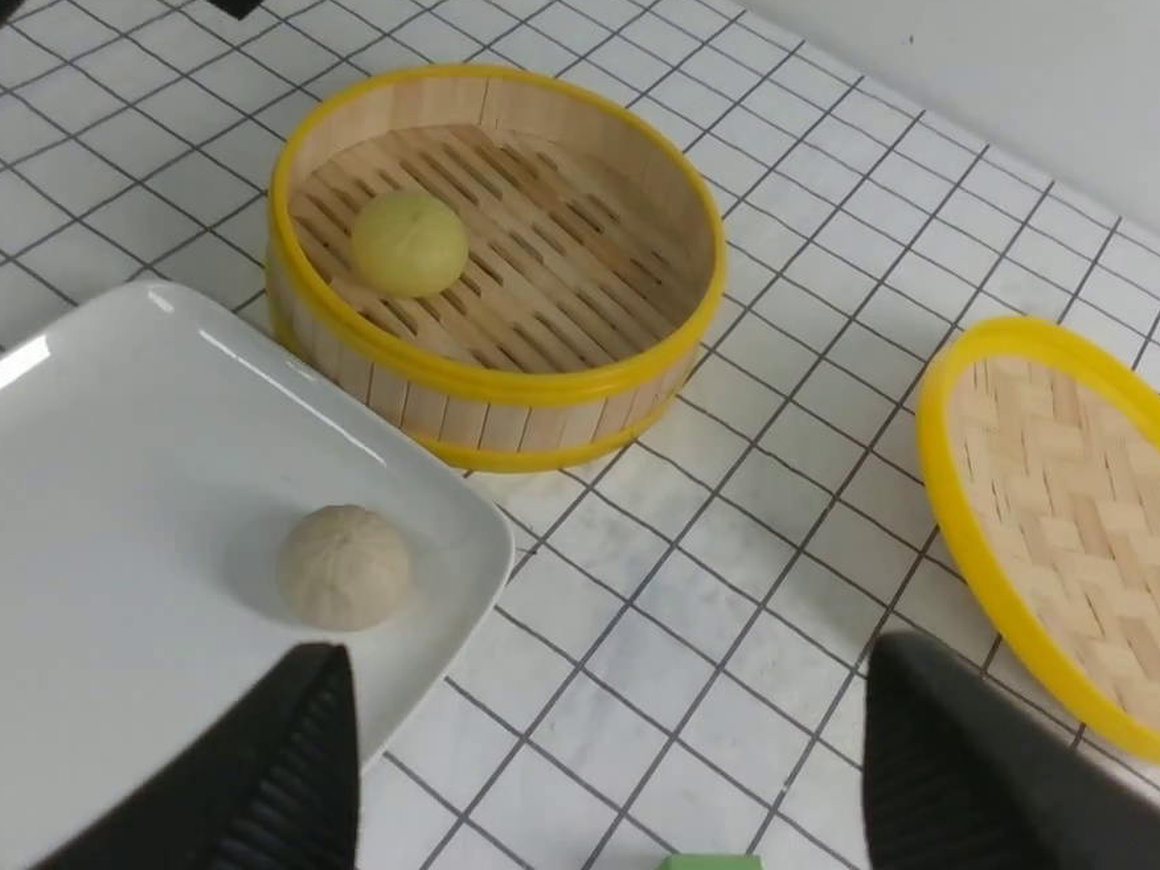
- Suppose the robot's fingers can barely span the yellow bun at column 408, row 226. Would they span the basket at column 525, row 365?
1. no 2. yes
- 1
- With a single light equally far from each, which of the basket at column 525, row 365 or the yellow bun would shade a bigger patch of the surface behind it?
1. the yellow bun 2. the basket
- 2
